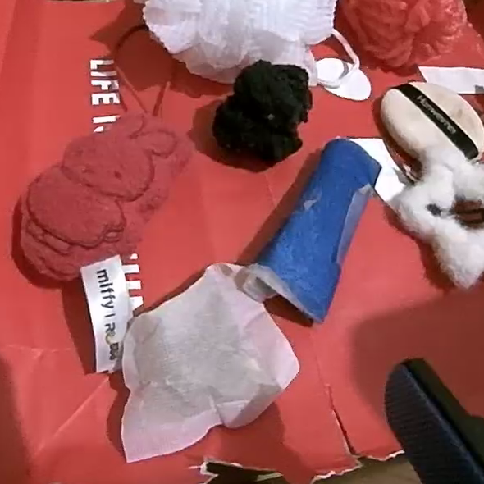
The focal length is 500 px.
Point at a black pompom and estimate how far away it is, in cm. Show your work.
Pixel: (262, 115)
Opposite edges: (224, 99), (305, 122)
Span in the image = √((305 − 224)² + (122 − 99)²) = 84 px
Actual span ≈ 3.2 cm
Distance from the camera = focal length × actual span / span in the image = 500 × 3.2 / 84 = 19.0 cm
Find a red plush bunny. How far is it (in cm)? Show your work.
Pixel: (93, 205)
Opposite edges: (49, 165), (147, 226)
Span in the image = √((147 − 49)² + (226 − 165)²) = 115 px
Actual span ≈ 3.9 cm
Distance from the camera = focal length × actual span / span in the image = 500 × 3.9 / 115 = 17.0 cm
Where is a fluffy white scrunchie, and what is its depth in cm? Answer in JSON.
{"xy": [463, 217], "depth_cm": 18.9}
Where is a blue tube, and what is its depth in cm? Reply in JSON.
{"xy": [320, 242], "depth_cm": 16.7}
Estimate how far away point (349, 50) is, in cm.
24.5
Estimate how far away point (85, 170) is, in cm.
16.4
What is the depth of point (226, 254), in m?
0.183
